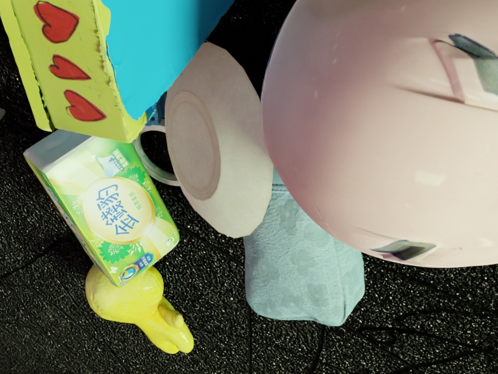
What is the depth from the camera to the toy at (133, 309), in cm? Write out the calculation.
Opposite edges: (85, 279), (193, 338)
Real span across the line of sight ≈ 18.1 cm
Span in the image = √((193 - 85)² + (338 - 279)²) = 123 px
Focal length ≈ 600 px
Distance = focal length · real span / span in the image = 600 · 18.1 / 123 = 88.3 cm
